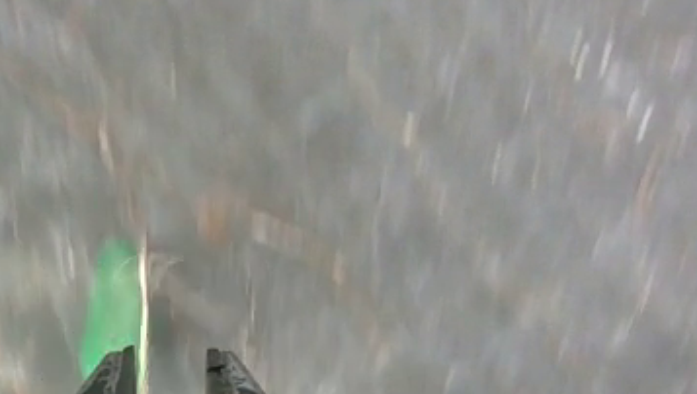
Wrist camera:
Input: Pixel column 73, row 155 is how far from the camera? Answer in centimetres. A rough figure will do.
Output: Approximately 26 cm
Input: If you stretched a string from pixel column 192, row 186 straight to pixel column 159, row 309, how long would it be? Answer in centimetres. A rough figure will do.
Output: Approximately 4 cm
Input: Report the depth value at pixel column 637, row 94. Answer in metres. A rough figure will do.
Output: Approximately 0.33 m
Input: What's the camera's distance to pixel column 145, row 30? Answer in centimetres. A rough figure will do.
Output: Approximately 28 cm
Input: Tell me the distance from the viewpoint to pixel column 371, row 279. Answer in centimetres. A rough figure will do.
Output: Approximately 28 cm
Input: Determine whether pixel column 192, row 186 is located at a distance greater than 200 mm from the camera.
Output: Yes
